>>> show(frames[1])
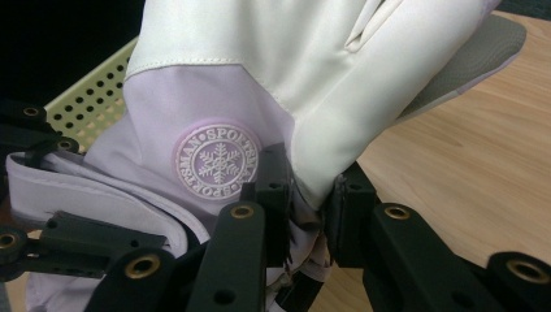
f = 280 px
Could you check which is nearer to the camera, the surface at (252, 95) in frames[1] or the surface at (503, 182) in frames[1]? The surface at (252, 95) in frames[1].
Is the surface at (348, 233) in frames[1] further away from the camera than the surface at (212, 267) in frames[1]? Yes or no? Yes.
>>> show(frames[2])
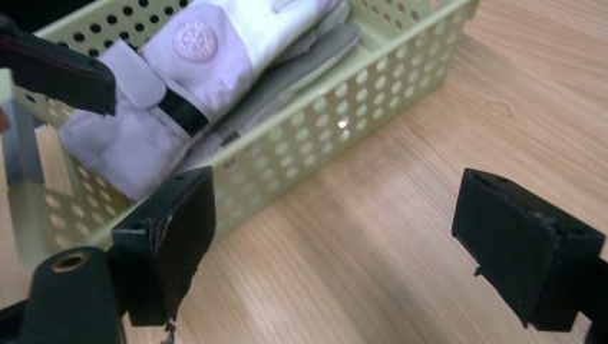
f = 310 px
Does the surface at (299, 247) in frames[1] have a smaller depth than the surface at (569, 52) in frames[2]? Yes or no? Yes.
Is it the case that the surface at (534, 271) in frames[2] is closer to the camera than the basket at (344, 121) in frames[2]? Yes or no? Yes.
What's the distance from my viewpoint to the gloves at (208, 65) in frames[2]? 220mm.
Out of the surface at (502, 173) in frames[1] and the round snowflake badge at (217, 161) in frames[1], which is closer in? The round snowflake badge at (217, 161) in frames[1].
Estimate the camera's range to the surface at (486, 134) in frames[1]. 256mm.
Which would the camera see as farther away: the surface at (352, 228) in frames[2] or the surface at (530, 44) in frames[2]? The surface at (530, 44) in frames[2].
